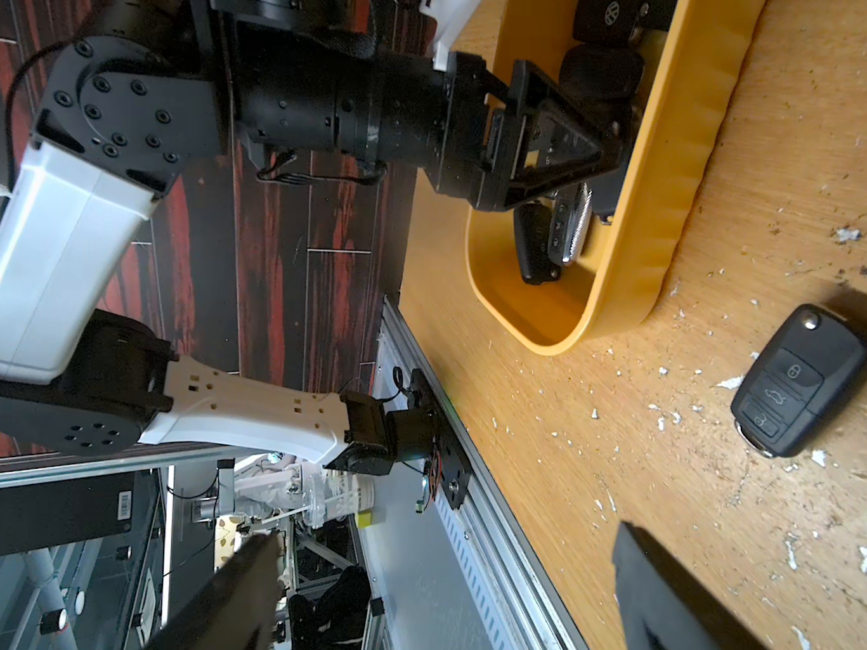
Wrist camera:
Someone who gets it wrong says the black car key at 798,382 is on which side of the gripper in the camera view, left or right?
left
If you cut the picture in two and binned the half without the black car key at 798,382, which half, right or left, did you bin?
left
